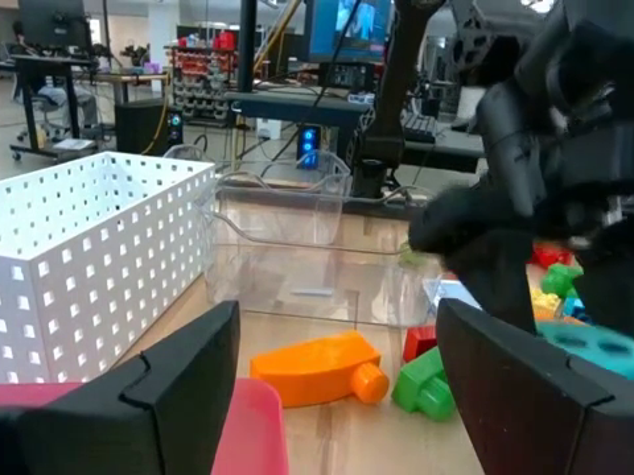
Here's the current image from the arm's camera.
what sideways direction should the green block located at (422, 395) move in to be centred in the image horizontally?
left
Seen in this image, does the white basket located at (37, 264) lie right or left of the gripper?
left
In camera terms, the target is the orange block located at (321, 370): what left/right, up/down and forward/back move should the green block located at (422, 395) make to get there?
7.3 cm to the left / 1.8 cm up / 0.3 cm forward
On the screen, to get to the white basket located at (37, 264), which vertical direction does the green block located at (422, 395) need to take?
up
